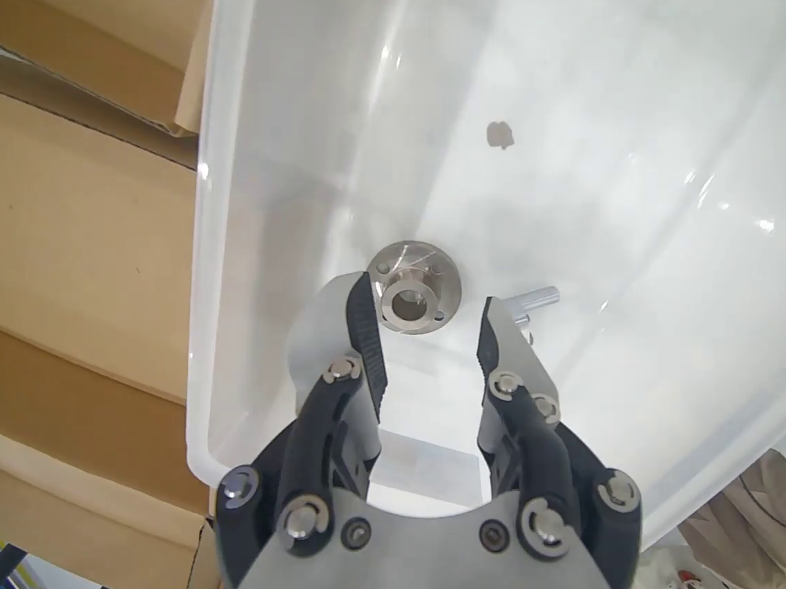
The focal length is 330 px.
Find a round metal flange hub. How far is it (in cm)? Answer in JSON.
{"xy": [416, 281], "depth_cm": 16.8}
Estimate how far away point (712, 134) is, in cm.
14.1
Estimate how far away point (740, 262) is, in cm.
16.6
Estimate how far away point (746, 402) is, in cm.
20.4
